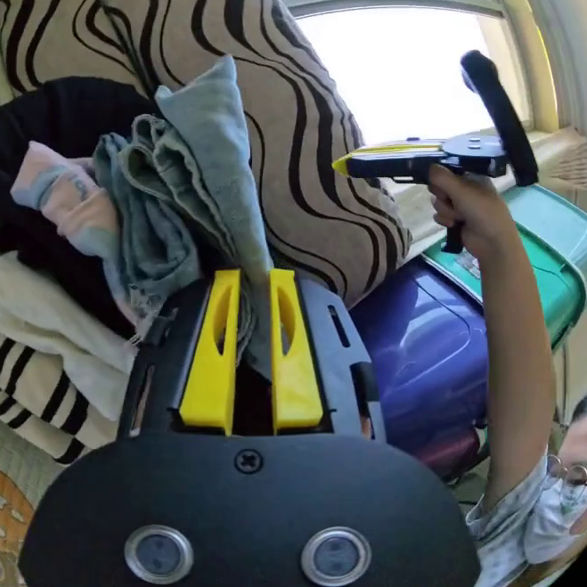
Does the spot at x=444, y=289 fall at a range of less than 300 millimetres from the camera? Format: JSON -> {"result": false}
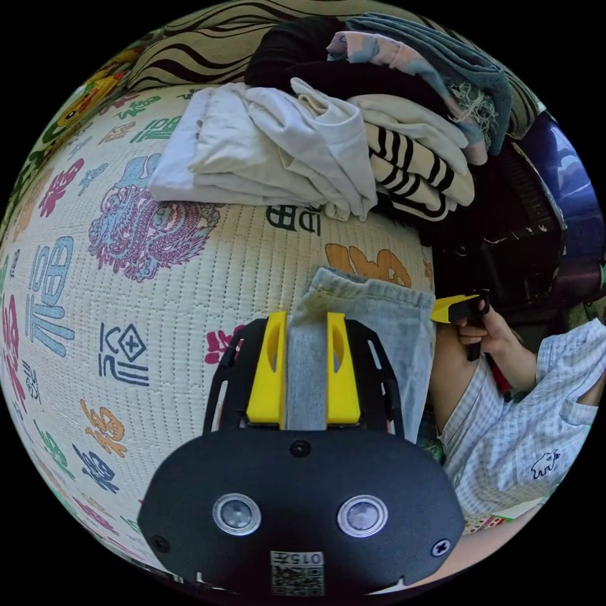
Does the spot at x=229, y=233 fall at a range of less than 90 millimetres from the camera? Format: JSON -> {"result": false}
